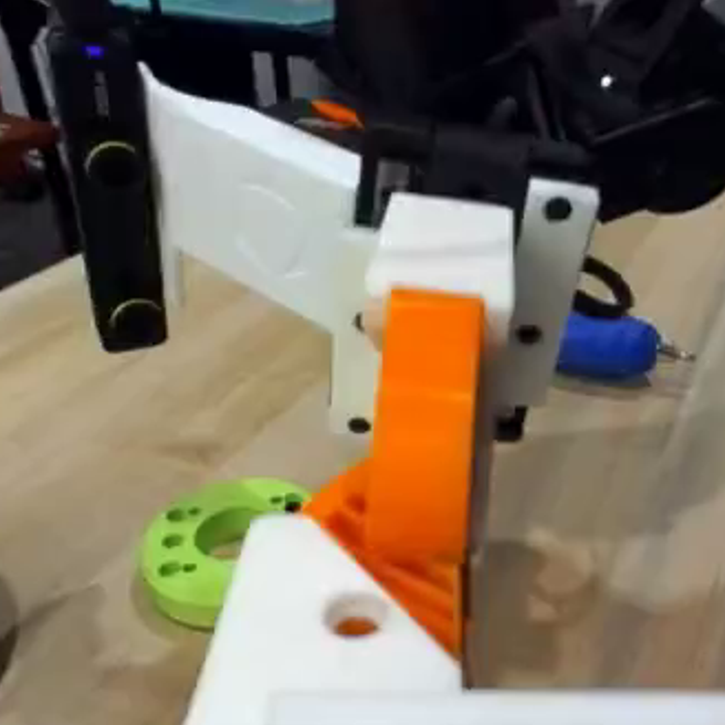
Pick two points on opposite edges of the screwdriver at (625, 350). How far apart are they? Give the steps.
Physical size ~ 3.9 cm
Edge pixels: (624, 379), (628, 317)
Size in the image = sqrt((628 - 624)**2 + (379 - 317)**2) = 62 px
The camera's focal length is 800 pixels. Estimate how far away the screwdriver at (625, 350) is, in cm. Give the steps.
Distance from the camera = focal length * physical size / size in the image = 800 * 3.9 / 62 = 50.3 cm
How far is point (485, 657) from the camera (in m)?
0.35
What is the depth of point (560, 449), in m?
0.47
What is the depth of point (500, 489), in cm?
44.3
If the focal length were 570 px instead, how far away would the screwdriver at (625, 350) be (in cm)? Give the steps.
Distance from the camera = focal length * physical size / size in the image = 570 * 3.9 / 62 = 35.9 cm
